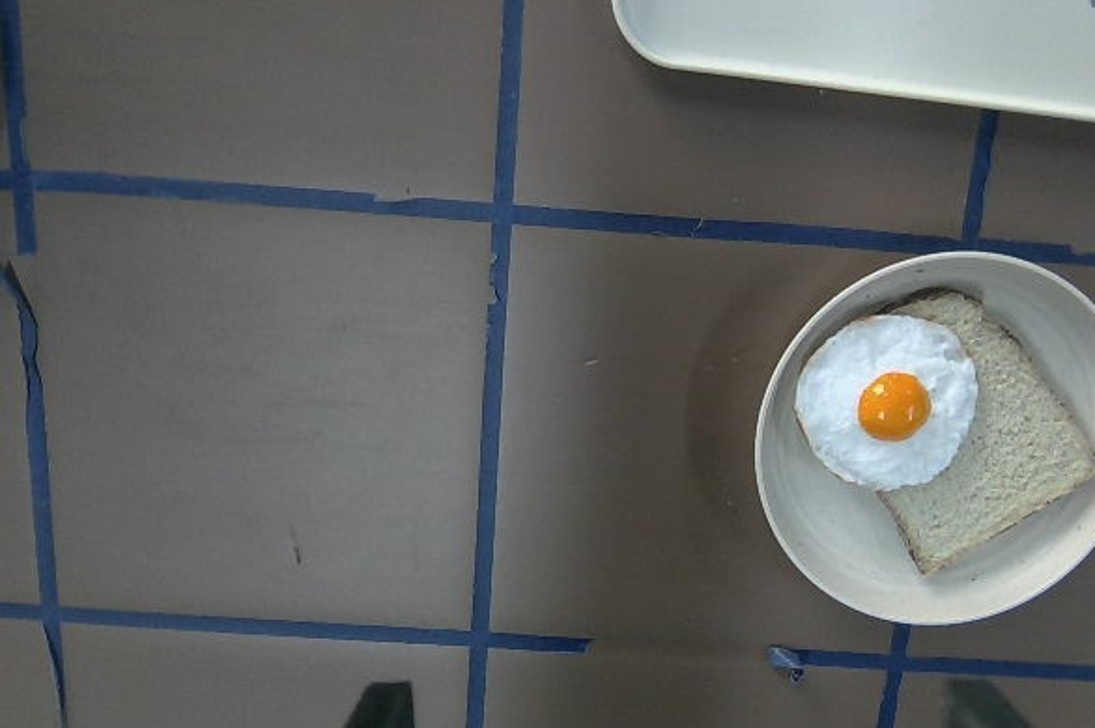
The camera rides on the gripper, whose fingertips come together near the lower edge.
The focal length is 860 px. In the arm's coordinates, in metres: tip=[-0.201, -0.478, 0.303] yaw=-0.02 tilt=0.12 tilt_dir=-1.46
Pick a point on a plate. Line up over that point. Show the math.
Plate: pixel (836, 531)
Going straight down, the gripper lands at: (617, 374)
Gap right in the image ≈ 0.119 m
Gap up in the image ≈ -0.088 m
Image right, in the arm's axes = (cos(yaw), sin(yaw)) = (cos(-0.02), sin(-0.02)) = (1.000, -0.020)
Image up, in the arm's axes = (-sin(yaw), cos(yaw)) = (0.020, 1.000)
Move = gap right · image right + gap up · image up = 0.119 · (1.000, -0.020) + (-0.088) · (0.020, 1.000) = (0.117, -0.090) m
Target = tip + move = (-0.201, -0.478) + (0.117, -0.090) = (-0.084, -0.568) m
Distance to move = √(0.117² + (-0.090)²) = 0.148 m
Lined up already (within 0.02 m)? 0.148 ≥ 0.02, so no
